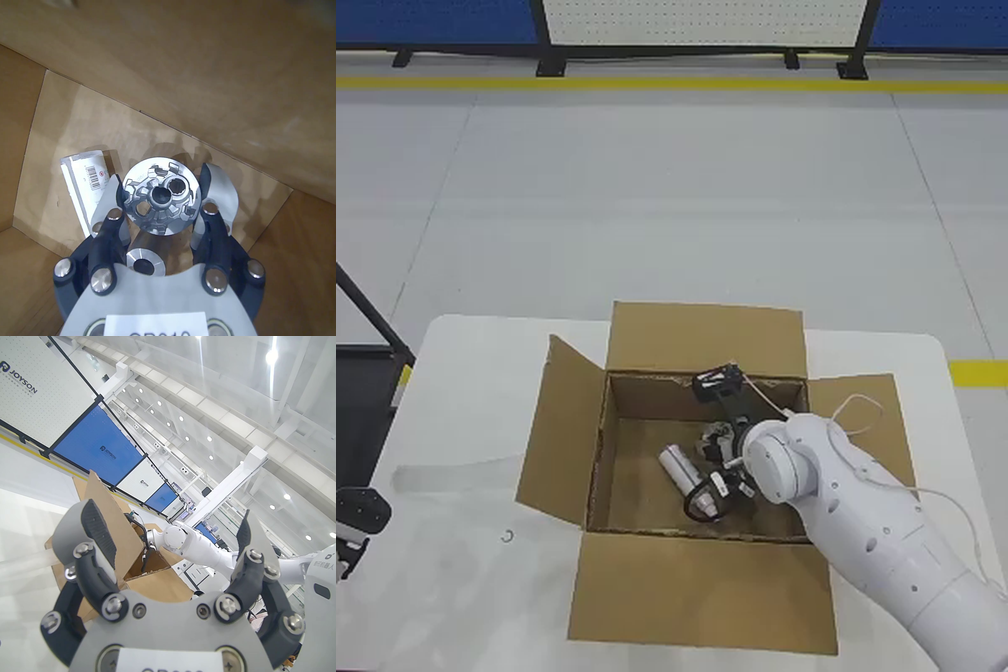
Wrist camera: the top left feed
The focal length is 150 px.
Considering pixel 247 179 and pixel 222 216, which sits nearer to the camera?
pixel 222 216

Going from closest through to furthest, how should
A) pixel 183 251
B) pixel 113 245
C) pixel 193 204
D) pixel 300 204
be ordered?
pixel 113 245 < pixel 193 204 < pixel 300 204 < pixel 183 251

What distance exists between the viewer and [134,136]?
159 millimetres

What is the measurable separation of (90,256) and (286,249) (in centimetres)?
15.0

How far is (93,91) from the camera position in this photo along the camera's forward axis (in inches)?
6.08

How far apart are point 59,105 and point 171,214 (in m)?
0.17

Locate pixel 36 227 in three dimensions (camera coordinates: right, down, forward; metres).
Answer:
(-0.177, 0.080, 0.197)

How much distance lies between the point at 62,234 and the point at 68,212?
0.03 m

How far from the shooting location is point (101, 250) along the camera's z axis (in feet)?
0.22

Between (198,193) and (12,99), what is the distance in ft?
0.62

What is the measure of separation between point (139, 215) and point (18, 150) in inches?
6.73

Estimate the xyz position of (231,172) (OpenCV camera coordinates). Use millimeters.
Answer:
(63, 6, 155)

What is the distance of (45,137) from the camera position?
0.556 feet

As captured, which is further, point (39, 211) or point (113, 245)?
point (39, 211)

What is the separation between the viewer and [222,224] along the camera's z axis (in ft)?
0.27

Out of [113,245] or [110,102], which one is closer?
[113,245]

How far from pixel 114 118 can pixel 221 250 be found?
148mm

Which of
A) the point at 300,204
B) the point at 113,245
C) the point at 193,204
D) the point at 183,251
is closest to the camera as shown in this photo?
the point at 113,245

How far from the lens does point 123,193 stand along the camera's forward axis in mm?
108

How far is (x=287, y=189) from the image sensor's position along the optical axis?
0.15 m

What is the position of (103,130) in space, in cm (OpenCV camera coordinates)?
(-7.0, -3.8, 16.1)

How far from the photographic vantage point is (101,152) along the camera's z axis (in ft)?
0.51

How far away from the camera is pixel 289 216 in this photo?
14.1 centimetres
